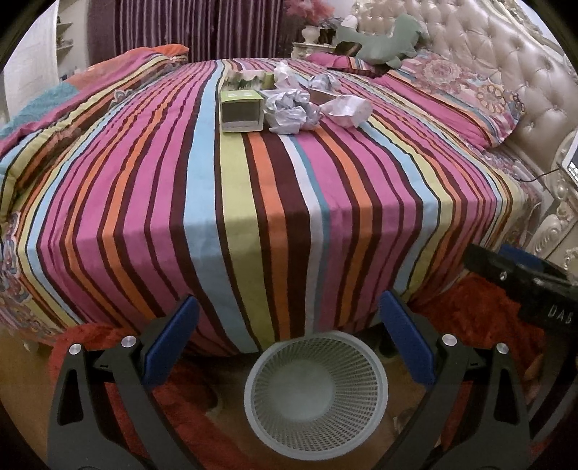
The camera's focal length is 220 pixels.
How far into the scene is the green carton at (241, 110), counting from the camera in inches? Reply in plain English.
Answer:
Depth: 10.0 inches.
Which of the white wrapper at (349, 109) or the striped bed at (238, 203) is the shorter distance from the camera? Reply in plain English.
Answer:
The striped bed is closer.
The green carton at (241, 110) and the striped bed at (238, 203): distance in inches? Reply in plain English.
Answer:
Just about 5.6 inches.
From where the camera is, is the spot at pixel (172, 87) the more distant one compared to the spot at pixel (264, 250)?
Answer:
yes
Which is the closer of the two, the spot at pixel (398, 196) or the spot at pixel (303, 389)? Reply in plain English.
Answer:
the spot at pixel (398, 196)
how far is the white wrapper at (349, 109) from the spot at pixel (246, 284) in real life
(Unit: inches) Reply in plain English.
Answer:
About 10.9 inches.
farther from camera: the spot at pixel (437, 233) or the spot at pixel (115, 226)? Reply in plain English.
Answer:
Farther: the spot at pixel (437, 233)
